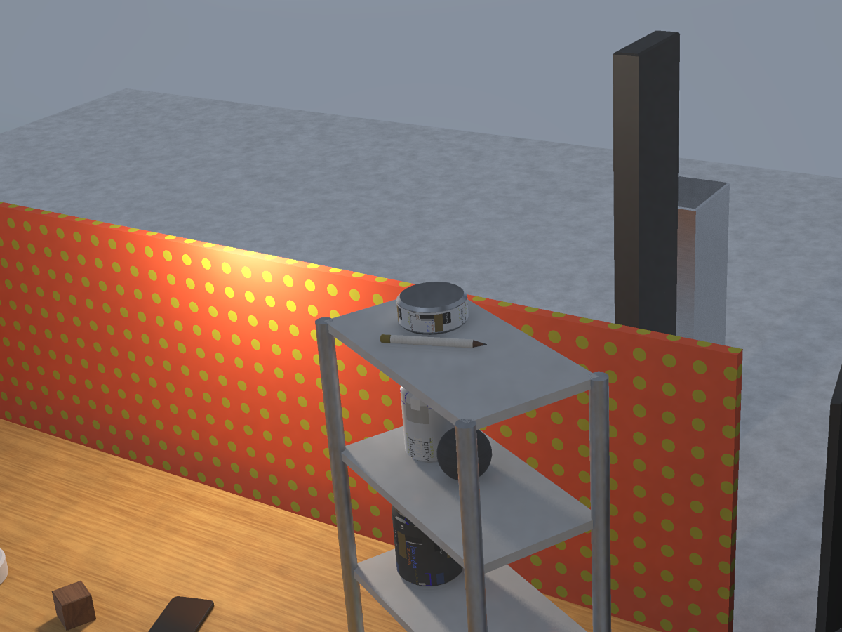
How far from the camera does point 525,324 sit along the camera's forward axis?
6.419 feet

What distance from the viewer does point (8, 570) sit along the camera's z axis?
2.190m

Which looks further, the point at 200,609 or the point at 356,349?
the point at 200,609

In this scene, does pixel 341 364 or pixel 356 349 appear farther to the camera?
pixel 341 364

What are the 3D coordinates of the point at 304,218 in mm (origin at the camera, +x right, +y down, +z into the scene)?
(-495, -415, 5788)

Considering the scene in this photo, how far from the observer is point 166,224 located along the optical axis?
583.0cm

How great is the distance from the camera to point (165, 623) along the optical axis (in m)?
2.032

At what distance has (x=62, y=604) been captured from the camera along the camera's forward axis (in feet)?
6.650

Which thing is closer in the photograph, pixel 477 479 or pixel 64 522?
pixel 477 479

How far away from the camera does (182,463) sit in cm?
252.3

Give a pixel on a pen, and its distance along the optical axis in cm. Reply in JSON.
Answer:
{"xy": [430, 341], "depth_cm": 157.7}

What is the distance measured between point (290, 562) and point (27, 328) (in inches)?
31.89

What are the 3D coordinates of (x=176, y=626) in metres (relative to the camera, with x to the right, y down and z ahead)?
(-0.363, 0.459, 2.024)

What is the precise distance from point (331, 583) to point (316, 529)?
0.517 ft

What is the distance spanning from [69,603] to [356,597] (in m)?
0.485

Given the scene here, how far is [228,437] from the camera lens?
2422 millimetres

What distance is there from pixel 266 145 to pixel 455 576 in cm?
521.4

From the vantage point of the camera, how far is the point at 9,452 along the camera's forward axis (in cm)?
255.7
